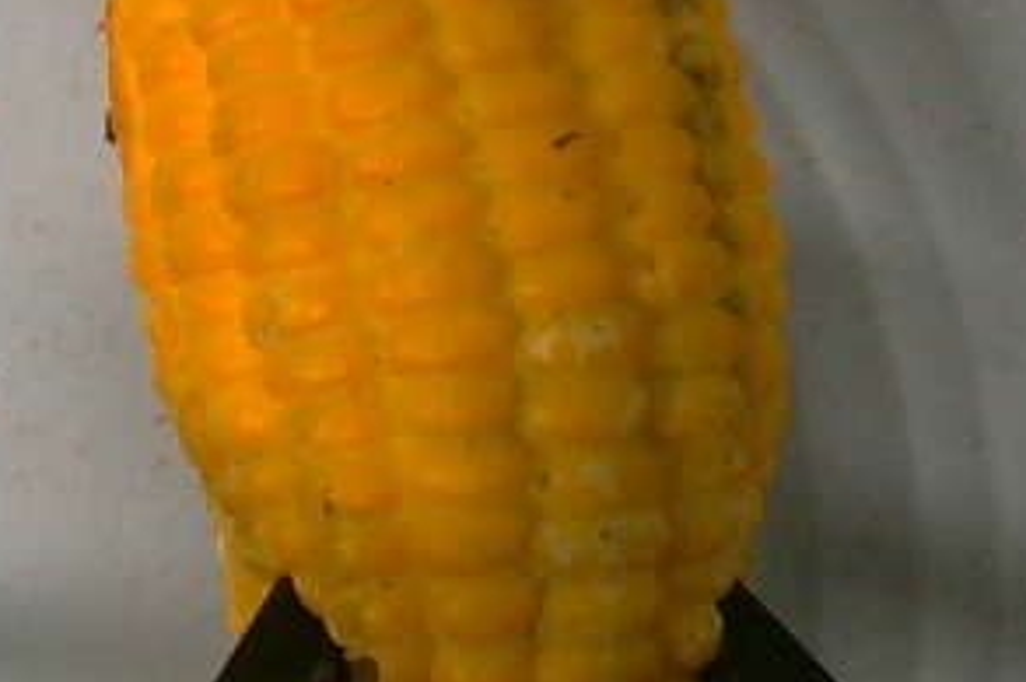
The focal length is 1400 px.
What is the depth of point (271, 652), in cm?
8.3
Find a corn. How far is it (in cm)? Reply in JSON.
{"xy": [460, 250], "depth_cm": 8.1}
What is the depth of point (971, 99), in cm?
11.2
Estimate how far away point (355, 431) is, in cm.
8.2
